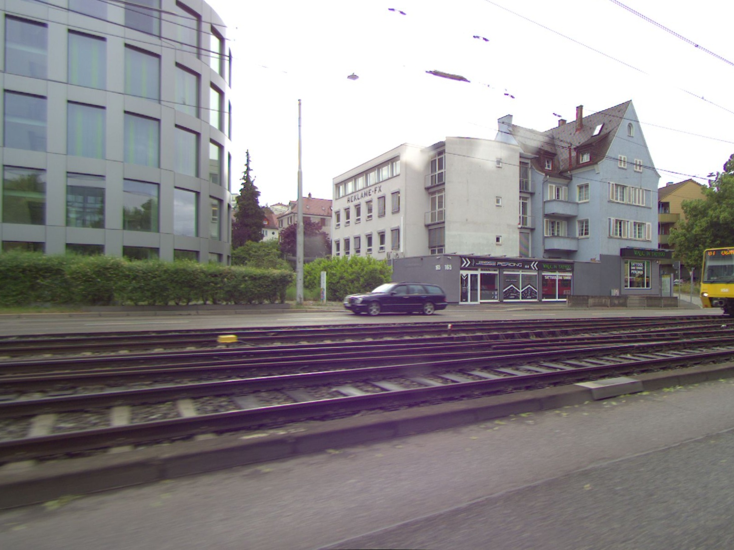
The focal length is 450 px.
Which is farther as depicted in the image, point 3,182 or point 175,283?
point 3,182

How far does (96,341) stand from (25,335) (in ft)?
8.85

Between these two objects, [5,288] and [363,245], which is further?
[363,245]

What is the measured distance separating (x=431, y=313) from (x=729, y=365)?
12.7 meters

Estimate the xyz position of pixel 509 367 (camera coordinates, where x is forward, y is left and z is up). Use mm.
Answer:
(7792, -2501, -1550)

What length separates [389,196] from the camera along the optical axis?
39.8 m

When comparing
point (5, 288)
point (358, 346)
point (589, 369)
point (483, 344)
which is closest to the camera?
point (589, 369)

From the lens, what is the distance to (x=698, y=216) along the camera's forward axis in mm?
53888

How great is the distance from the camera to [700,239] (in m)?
53.7

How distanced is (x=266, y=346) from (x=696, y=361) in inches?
328

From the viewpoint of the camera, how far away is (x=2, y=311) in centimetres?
1591

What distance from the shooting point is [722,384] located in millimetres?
6488

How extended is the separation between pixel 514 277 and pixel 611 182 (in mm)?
14444

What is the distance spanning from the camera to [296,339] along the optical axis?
11242mm

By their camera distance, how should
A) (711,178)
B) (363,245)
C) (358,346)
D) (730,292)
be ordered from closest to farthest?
(358,346) < (730,292) < (363,245) < (711,178)

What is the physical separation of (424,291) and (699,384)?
14.2 m

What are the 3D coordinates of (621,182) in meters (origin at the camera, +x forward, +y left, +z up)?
(40.18, -23.10, 8.06)

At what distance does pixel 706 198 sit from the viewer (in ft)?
179

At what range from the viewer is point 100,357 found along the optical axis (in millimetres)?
7628

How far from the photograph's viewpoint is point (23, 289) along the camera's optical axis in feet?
57.7

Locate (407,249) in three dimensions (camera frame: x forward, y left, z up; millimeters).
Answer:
(37910, -3433, 2055)

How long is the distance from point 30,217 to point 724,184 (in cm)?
6743

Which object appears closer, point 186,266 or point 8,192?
point 186,266
